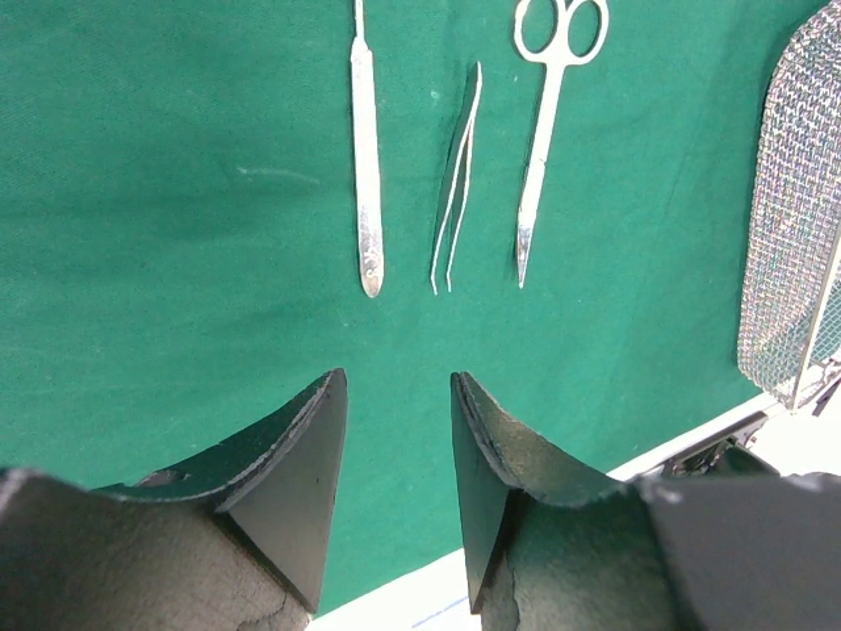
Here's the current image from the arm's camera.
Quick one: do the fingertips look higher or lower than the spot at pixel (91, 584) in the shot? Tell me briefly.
The fingertips are higher in the shot.
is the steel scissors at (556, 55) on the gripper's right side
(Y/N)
Y
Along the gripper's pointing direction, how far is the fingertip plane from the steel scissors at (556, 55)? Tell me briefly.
15.0 cm ahead.
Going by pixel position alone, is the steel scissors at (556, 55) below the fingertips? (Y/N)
N.
